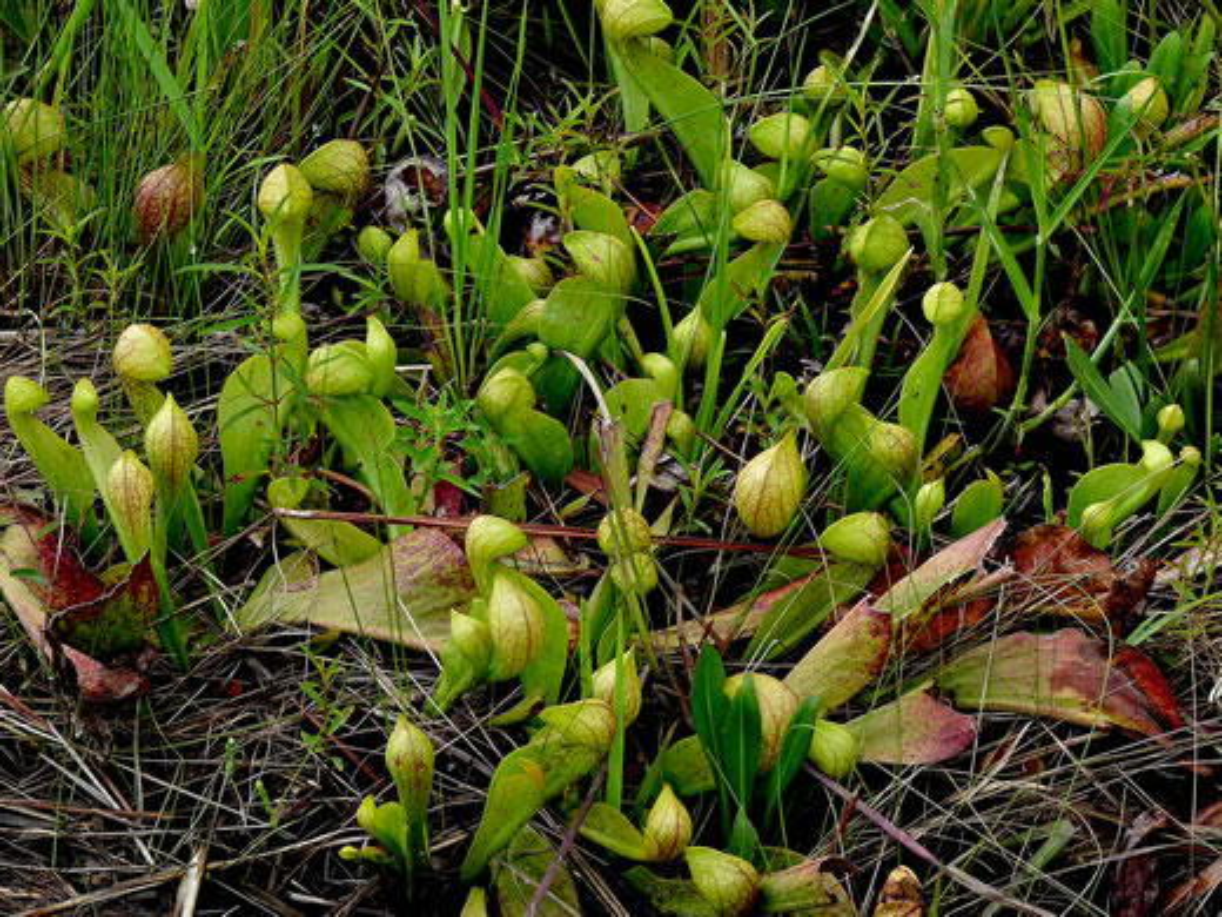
How wide is the red dead leaf at pixel (1065, 683), for grasping purposes? Answer in centimetres. Leave out the unit. 3.9
How long is the sarracenia psittacina plant at pixel (128, 506) at its longest point? Answer in centimetres. Leave out the unit. 13.5
Of the two, the red dead leaf at pixel (1065, 683) and the broad green leaf at pixel (682, 109), which one is farther back? broad green leaf
Length of the straight line joining the sarracenia psittacina plant at pixel (128, 506) and the red dead leaf at pixel (1065, 683)? Answer in centimetres. Leave out the unit. 42.5
